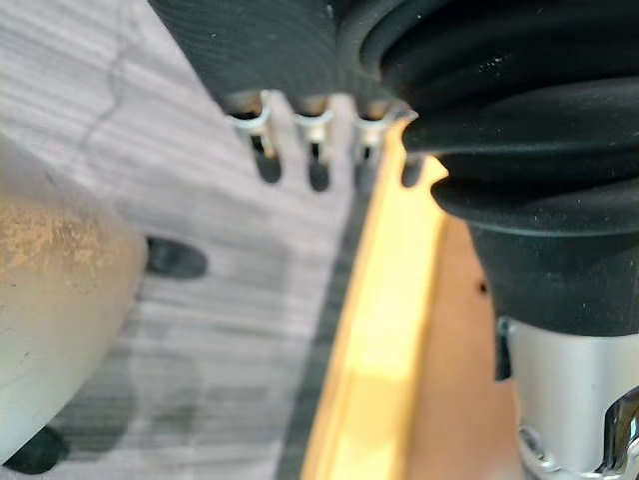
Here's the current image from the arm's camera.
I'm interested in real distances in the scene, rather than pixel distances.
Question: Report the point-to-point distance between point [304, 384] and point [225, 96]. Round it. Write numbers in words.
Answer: twenty-seven inches

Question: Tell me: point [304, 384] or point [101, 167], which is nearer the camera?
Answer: point [101, 167]

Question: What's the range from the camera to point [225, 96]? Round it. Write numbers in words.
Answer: four inches

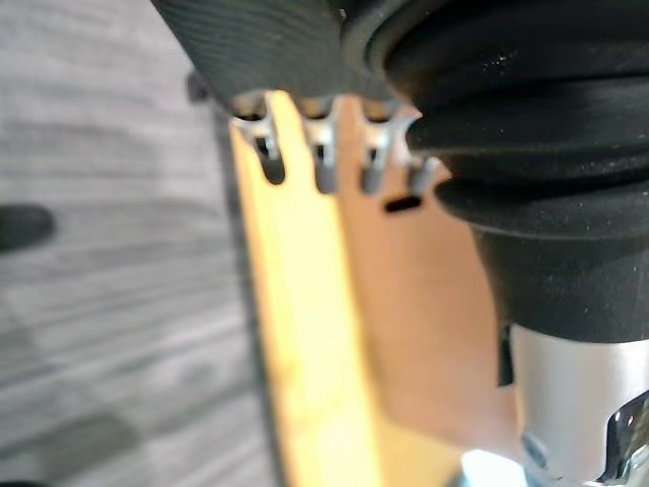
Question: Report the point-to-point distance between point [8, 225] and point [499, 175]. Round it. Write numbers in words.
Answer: twenty-three inches

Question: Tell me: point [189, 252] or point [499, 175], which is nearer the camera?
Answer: point [499, 175]

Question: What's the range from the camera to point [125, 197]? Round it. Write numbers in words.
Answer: twenty inches

